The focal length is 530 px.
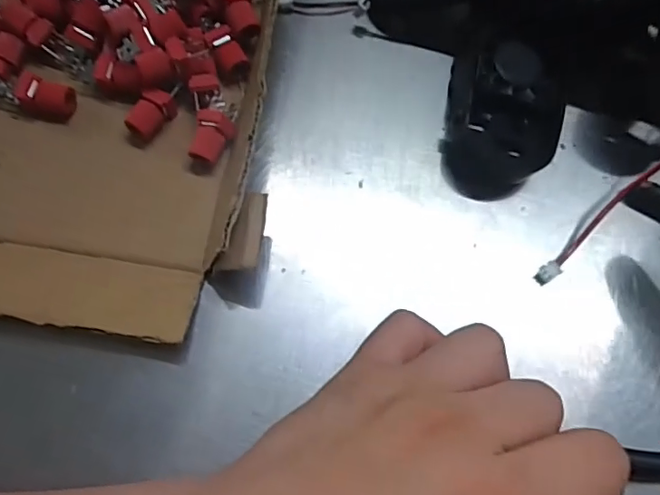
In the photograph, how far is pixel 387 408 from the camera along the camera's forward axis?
175 millimetres

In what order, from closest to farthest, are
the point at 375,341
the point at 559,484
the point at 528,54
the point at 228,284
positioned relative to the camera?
1. the point at 559,484
2. the point at 375,341
3. the point at 228,284
4. the point at 528,54

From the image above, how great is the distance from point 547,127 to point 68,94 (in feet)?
0.74

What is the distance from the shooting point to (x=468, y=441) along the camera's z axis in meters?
0.17

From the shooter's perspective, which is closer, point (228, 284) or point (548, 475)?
point (548, 475)

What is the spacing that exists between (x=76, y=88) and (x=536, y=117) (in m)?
0.22

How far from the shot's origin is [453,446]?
163mm

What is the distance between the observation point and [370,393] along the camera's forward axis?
181 millimetres

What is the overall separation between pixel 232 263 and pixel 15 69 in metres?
0.15

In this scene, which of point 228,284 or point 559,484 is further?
point 228,284

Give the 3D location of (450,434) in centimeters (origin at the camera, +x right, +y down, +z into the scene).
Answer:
(3.7, 5.8, 16.6)

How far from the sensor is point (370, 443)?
0.17 meters

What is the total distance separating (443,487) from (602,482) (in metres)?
0.05

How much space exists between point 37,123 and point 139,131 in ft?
0.17

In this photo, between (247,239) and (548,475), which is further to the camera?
(247,239)

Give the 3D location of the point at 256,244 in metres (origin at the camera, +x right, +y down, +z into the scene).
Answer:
(-0.030, -0.001, 0.214)

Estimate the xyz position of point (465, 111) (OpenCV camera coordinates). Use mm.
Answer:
(63, -63, 252)

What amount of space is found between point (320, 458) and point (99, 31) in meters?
0.22

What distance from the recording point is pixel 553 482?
6.26 inches

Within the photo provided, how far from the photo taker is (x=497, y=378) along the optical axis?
0.645 ft

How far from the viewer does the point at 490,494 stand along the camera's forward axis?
0.15m

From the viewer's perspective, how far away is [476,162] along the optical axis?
0.26 m

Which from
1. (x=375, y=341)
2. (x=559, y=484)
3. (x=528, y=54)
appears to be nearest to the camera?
(x=559, y=484)
